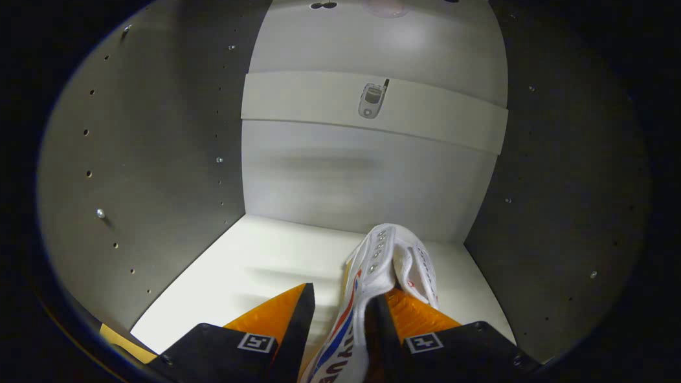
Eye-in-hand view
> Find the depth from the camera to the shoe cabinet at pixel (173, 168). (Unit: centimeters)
Approx. 14.8 centimeters.
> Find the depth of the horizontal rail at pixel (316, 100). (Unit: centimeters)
Approx. 22.5 centimeters.
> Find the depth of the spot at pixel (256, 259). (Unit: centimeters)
Approx. 21.3 centimeters.
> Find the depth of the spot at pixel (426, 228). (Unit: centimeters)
Approx. 27.5 centimeters.
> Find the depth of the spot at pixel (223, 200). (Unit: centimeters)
Approx. 24.1 centimeters.
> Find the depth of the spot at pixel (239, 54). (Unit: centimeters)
Approx. 18.4 centimeters.
